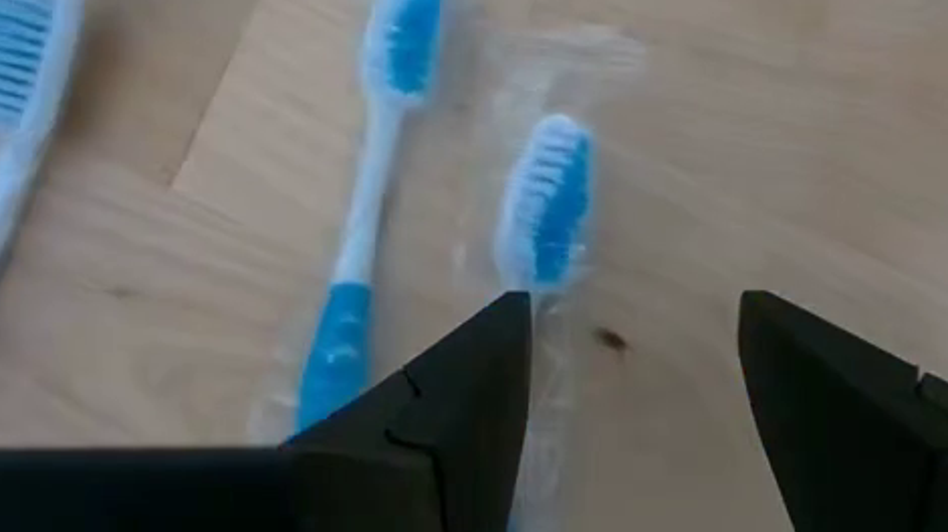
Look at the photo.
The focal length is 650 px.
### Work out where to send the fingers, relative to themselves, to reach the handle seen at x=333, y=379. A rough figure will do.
left: 55 mm / down: 17 mm / forward: 5 mm

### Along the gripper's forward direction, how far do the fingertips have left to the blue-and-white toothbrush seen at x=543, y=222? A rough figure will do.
15 mm

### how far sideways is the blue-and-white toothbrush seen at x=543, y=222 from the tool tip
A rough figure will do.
left: 16 mm

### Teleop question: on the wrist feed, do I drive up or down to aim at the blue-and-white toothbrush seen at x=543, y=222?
up

